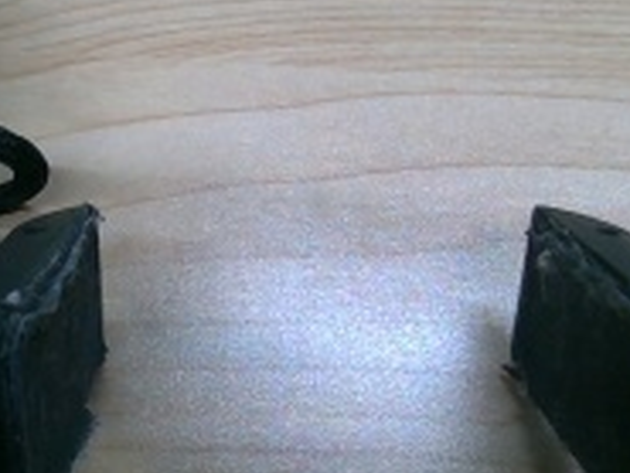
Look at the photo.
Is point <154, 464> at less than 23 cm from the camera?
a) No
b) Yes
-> b) Yes
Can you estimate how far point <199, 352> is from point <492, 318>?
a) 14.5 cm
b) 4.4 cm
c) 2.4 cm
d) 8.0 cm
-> b) 4.4 cm
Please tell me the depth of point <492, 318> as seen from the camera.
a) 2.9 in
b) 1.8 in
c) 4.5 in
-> c) 4.5 in
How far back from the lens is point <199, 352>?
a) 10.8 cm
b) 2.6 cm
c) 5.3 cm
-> a) 10.8 cm
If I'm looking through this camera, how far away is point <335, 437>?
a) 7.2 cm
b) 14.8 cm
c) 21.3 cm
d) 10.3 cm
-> d) 10.3 cm
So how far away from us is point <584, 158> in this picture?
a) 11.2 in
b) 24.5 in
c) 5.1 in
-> c) 5.1 in
